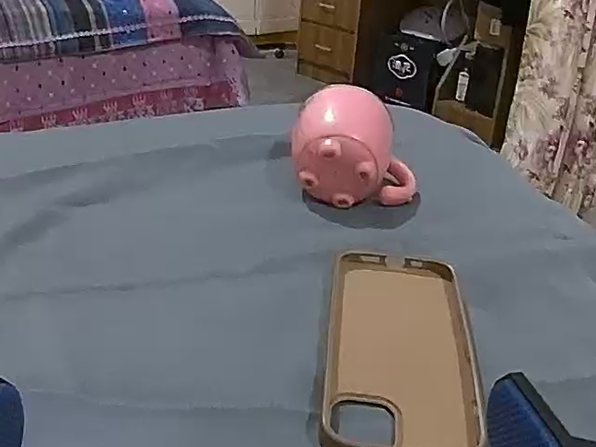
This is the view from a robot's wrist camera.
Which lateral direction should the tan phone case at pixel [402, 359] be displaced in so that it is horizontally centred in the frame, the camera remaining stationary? left
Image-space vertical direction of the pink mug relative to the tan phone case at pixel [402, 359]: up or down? up
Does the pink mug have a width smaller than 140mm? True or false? true
